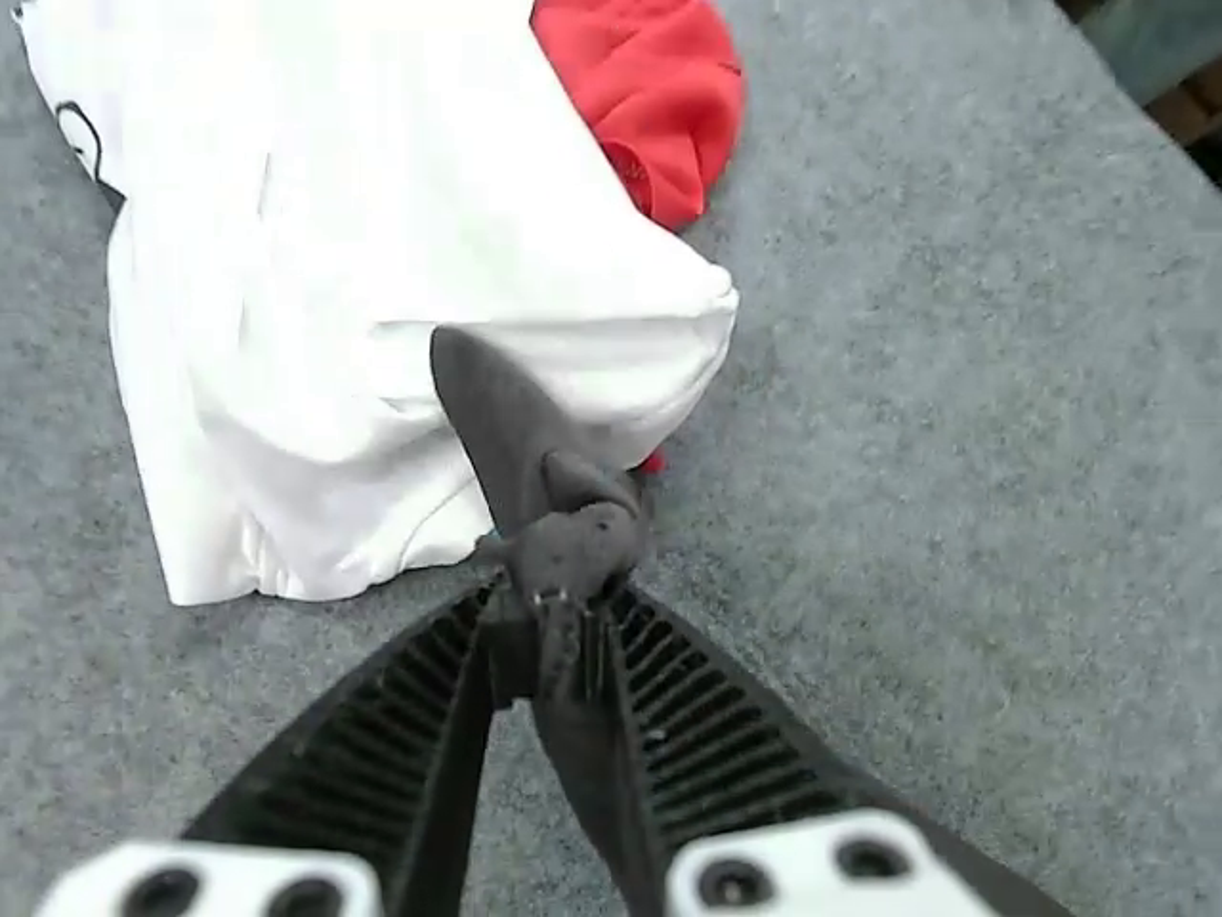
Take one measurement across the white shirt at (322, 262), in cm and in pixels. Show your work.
Actual span: about 16.6 cm
Endpoints: (109, 319), (620, 183)
Span in pixels = sqrt((620 - 109)^2 + (319 - 183)^2) = 529 px
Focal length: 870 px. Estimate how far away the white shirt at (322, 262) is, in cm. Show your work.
Distance from the camera = focal length * actual span / span in pixels = 870 * 16.6 / 529 = 27.3 cm
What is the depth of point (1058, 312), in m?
0.357
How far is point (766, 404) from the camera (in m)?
0.331
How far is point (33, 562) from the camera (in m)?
0.283
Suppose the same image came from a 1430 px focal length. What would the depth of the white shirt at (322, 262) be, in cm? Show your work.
Distance from the camera = focal length * actual span / span in pixels = 1430 * 16.6 / 529 = 44.9 cm
